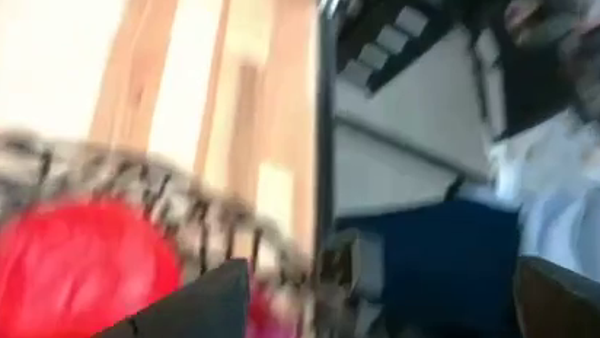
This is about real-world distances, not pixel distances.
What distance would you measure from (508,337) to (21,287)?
71.7cm

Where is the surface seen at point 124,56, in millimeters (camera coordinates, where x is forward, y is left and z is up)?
(372, 131, 84)

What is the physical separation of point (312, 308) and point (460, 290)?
544 mm

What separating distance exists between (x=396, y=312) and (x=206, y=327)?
733mm

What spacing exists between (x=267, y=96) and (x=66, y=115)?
0.166 meters

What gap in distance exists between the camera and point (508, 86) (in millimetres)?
2460

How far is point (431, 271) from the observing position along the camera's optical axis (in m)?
0.726

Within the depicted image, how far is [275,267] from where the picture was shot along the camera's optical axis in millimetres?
246

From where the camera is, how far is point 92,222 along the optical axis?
19.5 centimetres

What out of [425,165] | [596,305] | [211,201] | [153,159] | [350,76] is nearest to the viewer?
[596,305]

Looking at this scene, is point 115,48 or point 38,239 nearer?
point 38,239

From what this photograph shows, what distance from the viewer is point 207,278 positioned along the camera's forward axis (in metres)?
0.093

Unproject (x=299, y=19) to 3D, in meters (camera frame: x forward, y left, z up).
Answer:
(0.502, 0.000, 0.155)

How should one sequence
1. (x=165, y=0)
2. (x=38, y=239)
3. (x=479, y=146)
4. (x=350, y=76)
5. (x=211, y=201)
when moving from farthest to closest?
(x=479, y=146) > (x=350, y=76) > (x=165, y=0) > (x=211, y=201) > (x=38, y=239)

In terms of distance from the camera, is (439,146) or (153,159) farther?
(439,146)

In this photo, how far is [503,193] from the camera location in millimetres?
2224

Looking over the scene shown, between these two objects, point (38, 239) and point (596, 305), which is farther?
point (38, 239)

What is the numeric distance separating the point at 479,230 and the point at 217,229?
0.595 metres

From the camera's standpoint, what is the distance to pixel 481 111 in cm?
238.9

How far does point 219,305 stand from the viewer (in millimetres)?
84

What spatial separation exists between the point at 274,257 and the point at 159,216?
6.1 cm

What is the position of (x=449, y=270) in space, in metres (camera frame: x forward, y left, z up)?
(0.720, -0.236, -0.160)

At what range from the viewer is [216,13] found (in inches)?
17.38
